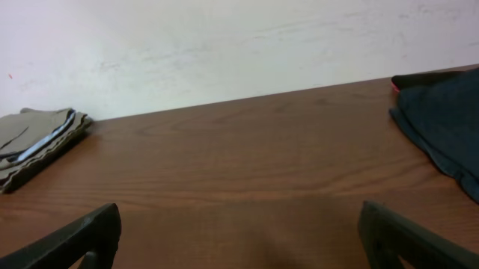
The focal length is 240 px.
teleop check: sideways distance from claw to the dark garment near (435, 114)? 31.4 cm to the right
how far till the fingertips are even with the dark garment near (435, 114) approx. 29.2 cm
